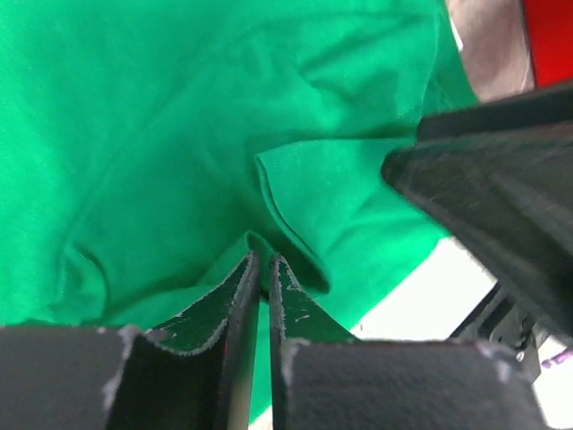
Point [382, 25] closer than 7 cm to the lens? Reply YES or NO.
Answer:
NO
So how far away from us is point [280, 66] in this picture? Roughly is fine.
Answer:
about 16 cm
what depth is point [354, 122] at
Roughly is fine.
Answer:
about 17 cm
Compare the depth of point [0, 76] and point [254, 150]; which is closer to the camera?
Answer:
point [0, 76]
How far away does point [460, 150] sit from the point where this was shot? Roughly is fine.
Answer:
about 12 cm
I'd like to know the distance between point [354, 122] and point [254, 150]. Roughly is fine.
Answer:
about 5 cm
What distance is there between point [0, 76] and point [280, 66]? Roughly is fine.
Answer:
about 9 cm
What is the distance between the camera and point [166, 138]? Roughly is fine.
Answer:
about 14 cm
